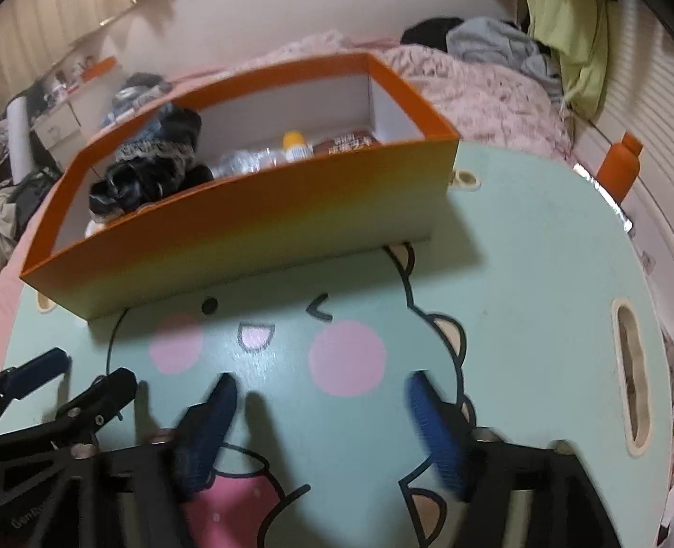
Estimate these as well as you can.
The range from the camera to point [132, 252] is 0.112 meters.
Relative to the camera, point [450, 198] sits at a depth of 0.175 meters.
Point [217, 259] has a depth from the camera of 0.132 meters.
Comparing point [395, 306] and point [366, 411], the smaller distance from the camera belongs to point [366, 411].
The distance between the camera and point [508, 327] comes out to 0.128 meters.
